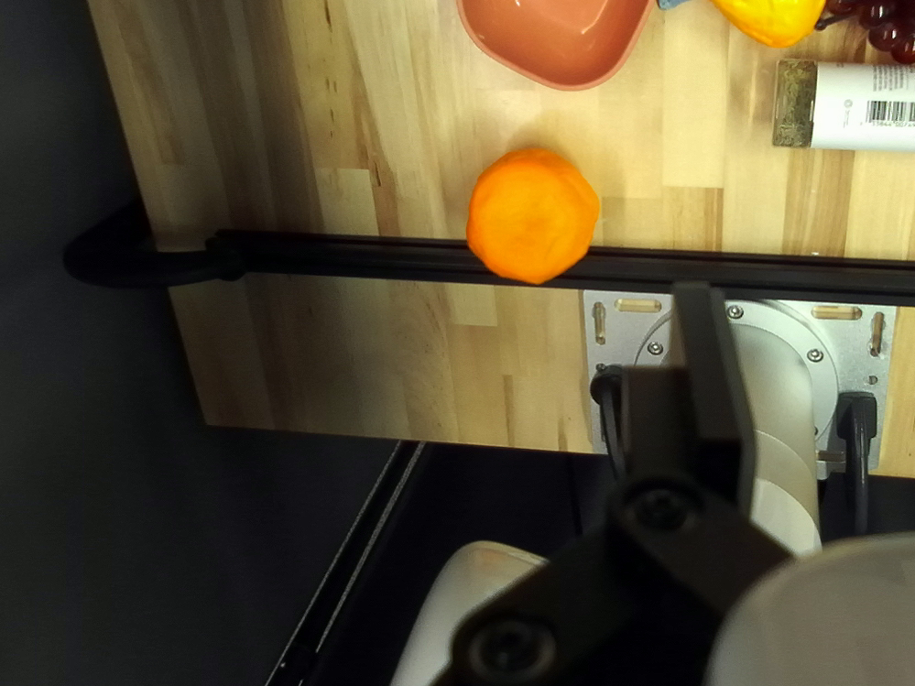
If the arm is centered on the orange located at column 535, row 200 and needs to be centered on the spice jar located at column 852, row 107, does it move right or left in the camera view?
right
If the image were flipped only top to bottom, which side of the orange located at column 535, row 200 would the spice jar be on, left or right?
right
